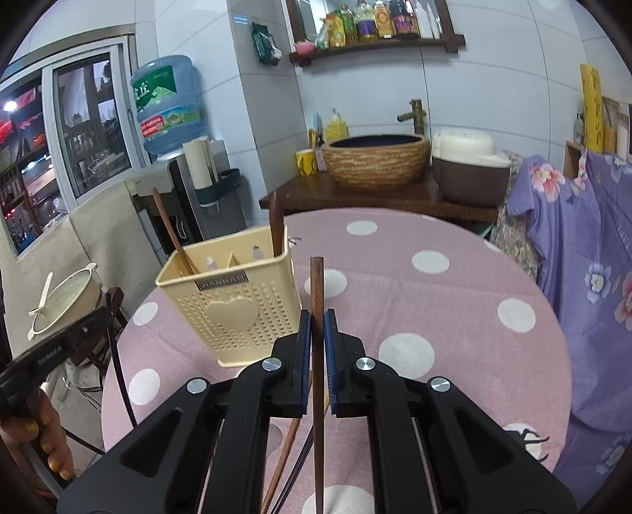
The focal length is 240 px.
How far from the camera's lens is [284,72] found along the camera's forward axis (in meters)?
0.860

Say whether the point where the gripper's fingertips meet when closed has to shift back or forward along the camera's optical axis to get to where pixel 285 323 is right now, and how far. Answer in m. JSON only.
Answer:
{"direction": "forward", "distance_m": 0.129}

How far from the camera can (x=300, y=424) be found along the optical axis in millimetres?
216

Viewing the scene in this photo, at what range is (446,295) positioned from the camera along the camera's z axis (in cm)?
33.2

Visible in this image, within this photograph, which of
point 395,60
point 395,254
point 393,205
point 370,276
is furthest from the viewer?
point 395,60

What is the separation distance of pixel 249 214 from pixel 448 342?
3.044 ft

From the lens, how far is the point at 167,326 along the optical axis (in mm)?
372

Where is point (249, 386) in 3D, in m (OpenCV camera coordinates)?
(-0.020, 0.039, 0.063)

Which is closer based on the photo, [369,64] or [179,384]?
[179,384]

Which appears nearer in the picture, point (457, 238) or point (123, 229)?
point (457, 238)

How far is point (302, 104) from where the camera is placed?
1.020 metres

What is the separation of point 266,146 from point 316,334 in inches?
35.24

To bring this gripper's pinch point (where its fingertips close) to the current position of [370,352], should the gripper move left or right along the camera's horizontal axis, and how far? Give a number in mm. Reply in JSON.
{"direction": "right", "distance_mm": 65}

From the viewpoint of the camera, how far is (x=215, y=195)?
76.1cm

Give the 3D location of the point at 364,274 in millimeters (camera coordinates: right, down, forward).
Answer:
(83, 33, 411)

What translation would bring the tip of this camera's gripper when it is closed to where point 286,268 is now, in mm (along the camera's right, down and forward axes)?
(-28, -25, 89)

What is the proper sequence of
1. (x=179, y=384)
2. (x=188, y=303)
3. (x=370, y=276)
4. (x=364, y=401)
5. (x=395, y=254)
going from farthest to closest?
(x=395, y=254) → (x=370, y=276) → (x=179, y=384) → (x=188, y=303) → (x=364, y=401)

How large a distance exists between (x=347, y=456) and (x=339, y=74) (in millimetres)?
1224

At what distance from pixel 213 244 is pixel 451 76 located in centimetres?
106.1

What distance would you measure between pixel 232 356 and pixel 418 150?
705 mm

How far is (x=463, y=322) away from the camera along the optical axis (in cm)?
28.3

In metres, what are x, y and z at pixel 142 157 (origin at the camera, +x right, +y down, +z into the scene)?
(-0.800, -0.450, 0.838)

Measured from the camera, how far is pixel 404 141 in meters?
0.833

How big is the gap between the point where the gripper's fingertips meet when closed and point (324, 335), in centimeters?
1.3

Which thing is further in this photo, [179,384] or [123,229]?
[123,229]

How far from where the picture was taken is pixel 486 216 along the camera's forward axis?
53.9 centimetres

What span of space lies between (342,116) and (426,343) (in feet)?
3.400
